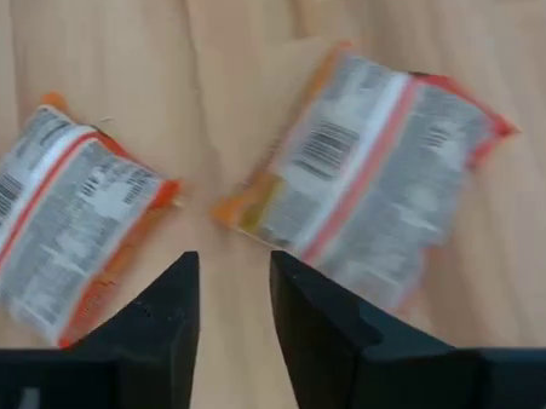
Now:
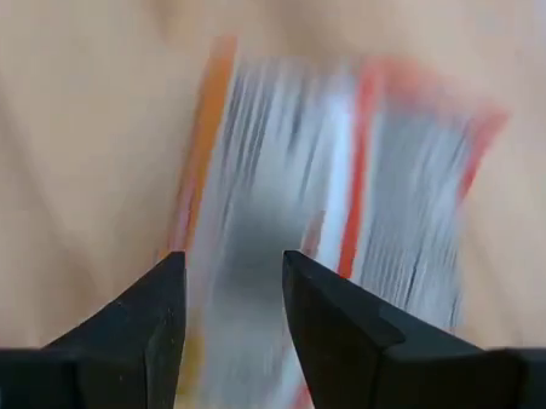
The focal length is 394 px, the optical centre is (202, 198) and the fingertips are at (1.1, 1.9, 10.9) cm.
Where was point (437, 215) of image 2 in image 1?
[443, 161]
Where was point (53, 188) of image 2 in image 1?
[212, 116]
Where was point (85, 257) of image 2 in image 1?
[219, 159]
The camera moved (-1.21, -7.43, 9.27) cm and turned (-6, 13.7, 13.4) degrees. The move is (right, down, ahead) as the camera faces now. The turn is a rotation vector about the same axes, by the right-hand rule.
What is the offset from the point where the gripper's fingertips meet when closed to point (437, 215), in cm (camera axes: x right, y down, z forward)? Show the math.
Same point in image 1: (443, 161)
Lens distortion: small
Corrected for the turn = (443, 161) rotated by (6, -13.7, -13.4) degrees = (314, 85)
Disparity in y = 85 - 215 = -130 px
Pixels from centre = 85 - 198 = -113 px
Depth = (focal length × move down - pixels from centre × move ahead) / disparity = (394 × (-7.43) - (-113) × 9.27) / (-130) = (-2927.42 - (-1047.51)) / (-130) = -1879.91 / (-130) = 14.5 cm
Right of the camera ≈ 8.8 cm
Down from the camera ≈ 0.7 cm
From the fingertips = (right, down, depth) - fingertips = (8.8, 0.7, 14.5) - (1.1, 1.9, 10.9) = (7.7, -1.2, 3.6) cm
Is that point where the fingertips would close? no
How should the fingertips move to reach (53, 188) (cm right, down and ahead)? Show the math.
Same point in image 1: (212, 116)
Lens distortion: small
Corrected for the turn = (212, 116) rotated by (6, -13.7, -13.4) degrees = (90, 80)
Disparity in y = 80 - 188 = -108 px
Pixels from centre = 80 - 198 = -118 px
Depth = (focal length × move down - pixels from centre × move ahead) / disparity = (394 × (-7.43) - (-118) × 9.27) / (-108) = (-2927.42 - (-1093.86)) / (-108) = -1833.56 / (-108) = 17.0 cm
Right of the camera = (x - centre x) × depth / focal length = (53 - 202) × 17.0 / 394 = -6.4 cm
Down from the camera = (y - centre y) × depth / focal length = (188 - 198) × 17.0 / 394 = -0.4 cm
From the fingertips = (right, down, depth) - fingertips = (-6.4, -0.4, 17.0) - (1.1, 1.9, 10.9) = (-7.5, -2.3, 6.1) cm
Is that point where the fingertips would close? no
